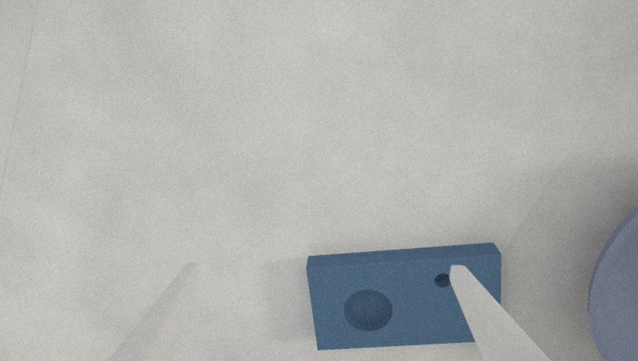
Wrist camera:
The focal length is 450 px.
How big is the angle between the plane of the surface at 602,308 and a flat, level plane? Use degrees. approx. 48 deg
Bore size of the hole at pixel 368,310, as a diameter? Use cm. approx. 2 centimetres
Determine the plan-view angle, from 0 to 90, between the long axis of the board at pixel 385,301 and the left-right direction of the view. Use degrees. approx. 7 deg
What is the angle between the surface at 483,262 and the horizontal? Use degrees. approx. 0 deg
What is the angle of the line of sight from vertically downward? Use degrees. approx. 19 deg
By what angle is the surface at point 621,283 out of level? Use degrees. approx. 20 deg
